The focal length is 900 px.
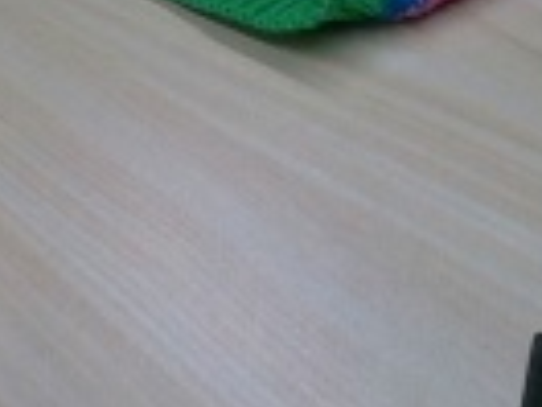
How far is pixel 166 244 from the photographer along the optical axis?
0.191m

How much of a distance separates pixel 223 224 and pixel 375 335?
42 mm

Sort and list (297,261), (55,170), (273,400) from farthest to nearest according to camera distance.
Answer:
(55,170)
(297,261)
(273,400)

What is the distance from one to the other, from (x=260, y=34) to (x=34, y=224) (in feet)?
0.252

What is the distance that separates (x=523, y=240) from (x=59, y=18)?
136 millimetres

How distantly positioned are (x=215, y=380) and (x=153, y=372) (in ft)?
0.040

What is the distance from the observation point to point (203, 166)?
20.5 cm

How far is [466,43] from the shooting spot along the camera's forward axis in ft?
0.739

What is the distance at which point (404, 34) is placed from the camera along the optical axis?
0.753 ft

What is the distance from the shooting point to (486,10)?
9.16 inches

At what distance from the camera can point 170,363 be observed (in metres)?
0.171

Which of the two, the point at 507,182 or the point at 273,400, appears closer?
the point at 273,400

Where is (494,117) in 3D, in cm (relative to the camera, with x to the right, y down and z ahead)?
(4.7, -1.8, 20.9)

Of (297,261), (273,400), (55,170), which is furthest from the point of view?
(55,170)

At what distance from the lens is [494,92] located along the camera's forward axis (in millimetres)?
214

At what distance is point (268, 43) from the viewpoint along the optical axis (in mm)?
232

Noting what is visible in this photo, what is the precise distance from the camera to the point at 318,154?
20.5 cm

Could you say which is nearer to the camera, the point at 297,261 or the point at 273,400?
the point at 273,400

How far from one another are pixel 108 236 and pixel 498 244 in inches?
3.14

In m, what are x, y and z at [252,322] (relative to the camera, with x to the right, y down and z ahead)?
(-0.004, 0.023, 0.176)

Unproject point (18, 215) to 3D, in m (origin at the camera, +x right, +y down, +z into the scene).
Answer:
(-0.057, 0.002, 0.199)

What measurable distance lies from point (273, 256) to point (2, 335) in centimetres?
5.8

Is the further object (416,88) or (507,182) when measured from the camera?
(416,88)
